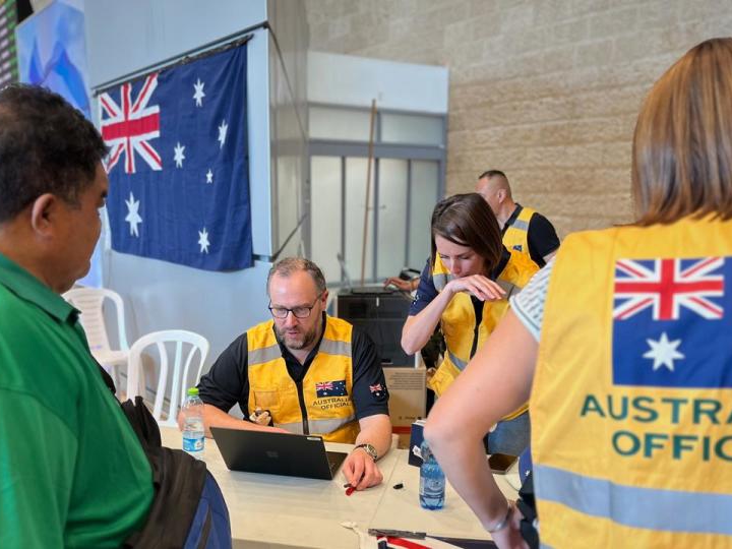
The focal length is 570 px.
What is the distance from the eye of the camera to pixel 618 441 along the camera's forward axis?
0.73 m

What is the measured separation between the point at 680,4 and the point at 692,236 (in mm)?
5449

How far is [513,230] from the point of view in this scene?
3.56 meters

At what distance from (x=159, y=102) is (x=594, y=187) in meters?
4.17

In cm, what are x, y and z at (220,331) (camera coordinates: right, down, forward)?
(-93, 36, 355)

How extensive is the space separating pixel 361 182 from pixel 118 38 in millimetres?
3255

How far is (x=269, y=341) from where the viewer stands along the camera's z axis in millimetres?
2135

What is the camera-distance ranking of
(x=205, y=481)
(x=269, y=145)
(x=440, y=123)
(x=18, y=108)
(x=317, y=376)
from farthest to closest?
1. (x=440, y=123)
2. (x=269, y=145)
3. (x=317, y=376)
4. (x=205, y=481)
5. (x=18, y=108)

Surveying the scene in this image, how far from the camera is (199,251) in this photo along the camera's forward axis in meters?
3.56

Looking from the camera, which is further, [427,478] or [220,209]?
[220,209]

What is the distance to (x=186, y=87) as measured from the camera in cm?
350

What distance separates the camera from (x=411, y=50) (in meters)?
7.22

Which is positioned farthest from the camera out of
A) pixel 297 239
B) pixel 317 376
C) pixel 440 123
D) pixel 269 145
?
pixel 440 123

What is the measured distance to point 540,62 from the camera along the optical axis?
6.06 m

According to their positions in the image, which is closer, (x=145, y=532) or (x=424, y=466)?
(x=145, y=532)

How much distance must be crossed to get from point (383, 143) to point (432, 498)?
5515 millimetres

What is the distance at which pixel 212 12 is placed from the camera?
3294 mm

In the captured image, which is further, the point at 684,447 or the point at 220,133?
the point at 220,133

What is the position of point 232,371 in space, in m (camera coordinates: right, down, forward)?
(-0.51, 0.37, 2.13)

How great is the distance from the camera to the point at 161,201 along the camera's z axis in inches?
156

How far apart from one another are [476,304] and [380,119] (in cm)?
476

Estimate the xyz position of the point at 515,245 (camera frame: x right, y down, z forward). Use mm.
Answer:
(883, -172, 3444)

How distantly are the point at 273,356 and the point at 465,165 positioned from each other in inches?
207
